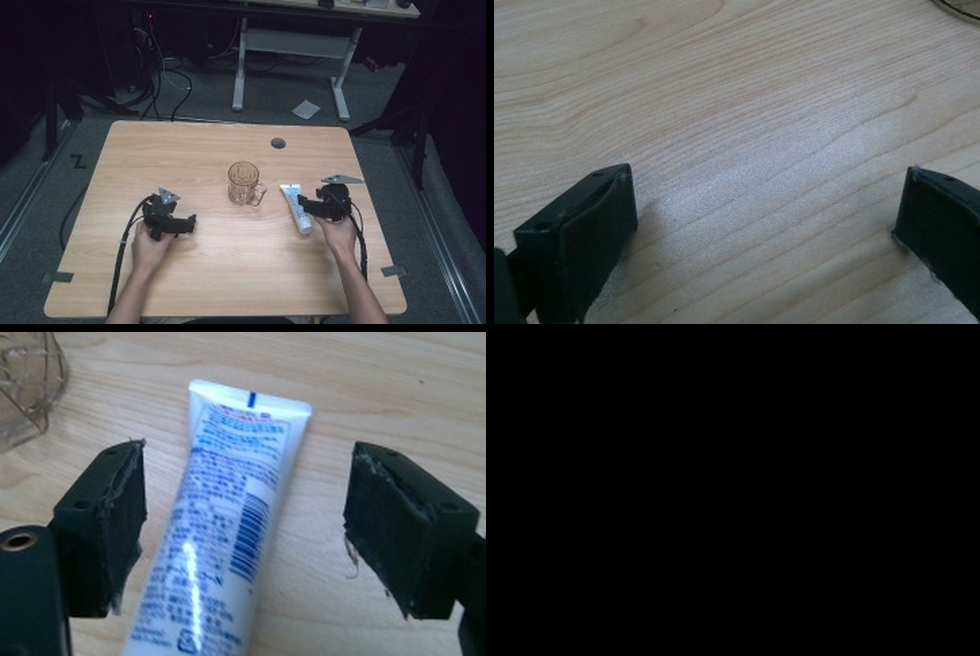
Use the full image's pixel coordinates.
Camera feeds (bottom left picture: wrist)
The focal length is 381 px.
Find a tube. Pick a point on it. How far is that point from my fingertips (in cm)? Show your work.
Where the fingertips would meet: pixel (246, 485), depth: about 11.2 cm
Tube: pixel (219, 525), depth: about 13.4 cm
Forward = object depth - fingertip depth = 13.4 - 11.2 = 2.2 cm
Right of the fingertips: about -0.8 cm
Down from the fingertips: about 1.6 cm
Total distance = sqrt(forward^2 + right^2 + down^2) = sqrt(2.2^2 + (-0.8)^2 + 1.6^2) = 2.8 cm
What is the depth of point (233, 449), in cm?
15.8
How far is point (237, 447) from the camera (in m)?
0.16
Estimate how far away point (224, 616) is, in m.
0.12
